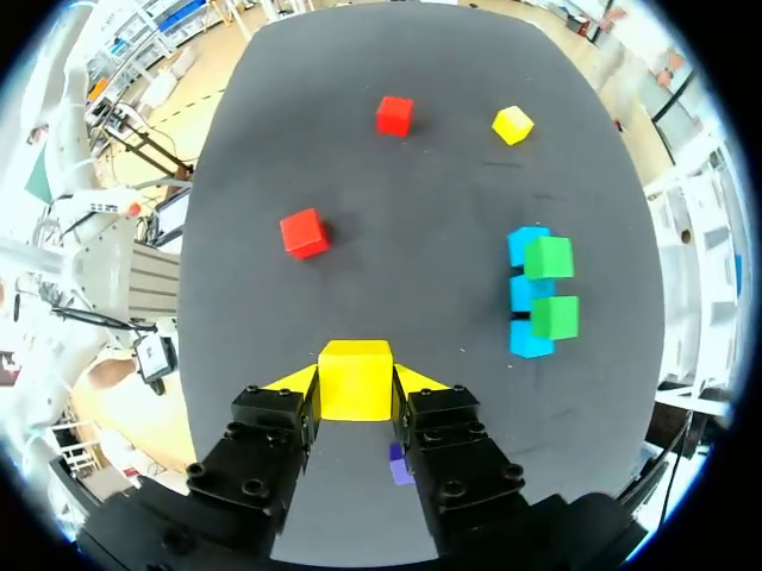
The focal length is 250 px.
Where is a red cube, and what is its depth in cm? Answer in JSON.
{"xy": [305, 238], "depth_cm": 19.4}
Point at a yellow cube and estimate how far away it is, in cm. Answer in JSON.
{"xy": [512, 124], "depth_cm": 19.3}
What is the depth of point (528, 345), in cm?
16.5
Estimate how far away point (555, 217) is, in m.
0.200
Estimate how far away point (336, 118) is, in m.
0.244
